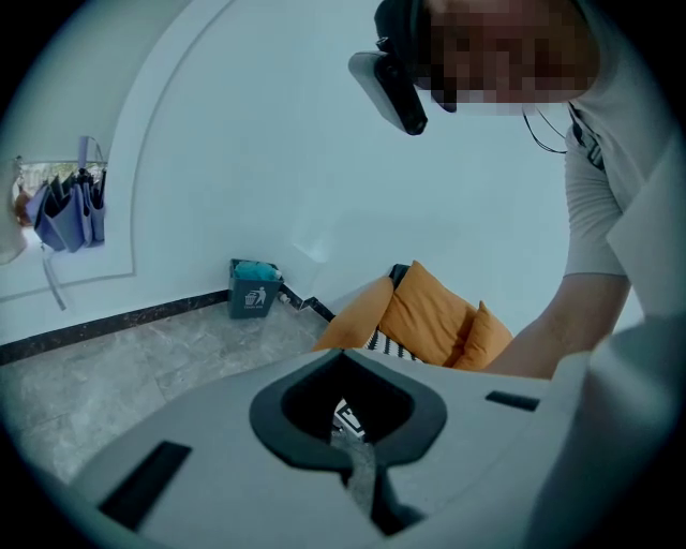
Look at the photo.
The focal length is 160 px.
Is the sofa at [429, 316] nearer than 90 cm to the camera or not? yep
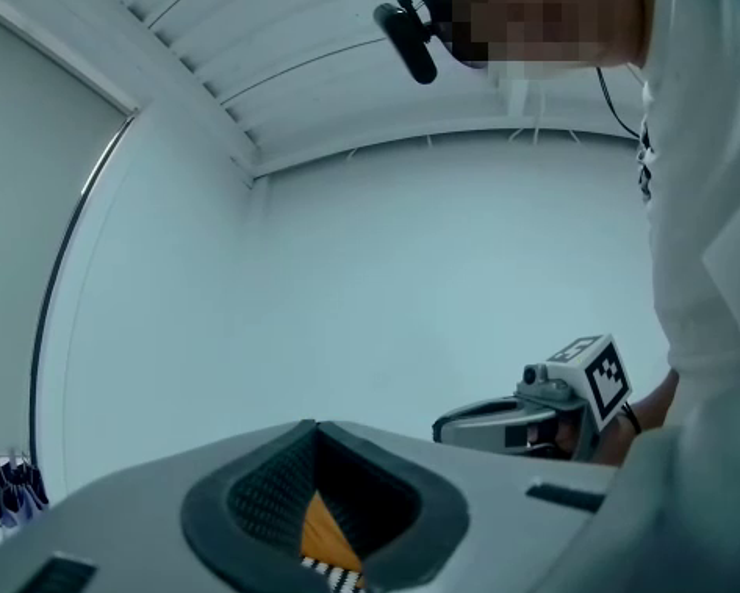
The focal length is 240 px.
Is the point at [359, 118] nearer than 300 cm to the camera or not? yep
